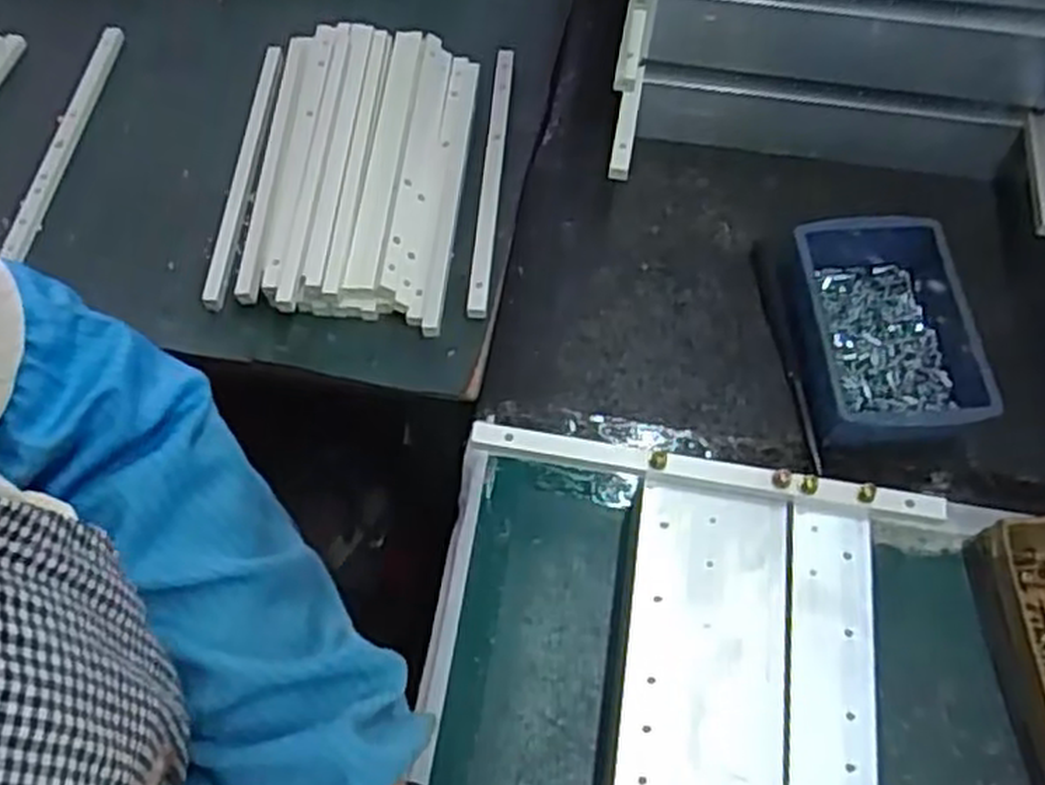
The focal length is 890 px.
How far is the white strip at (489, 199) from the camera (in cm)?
65.4
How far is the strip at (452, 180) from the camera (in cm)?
64.6
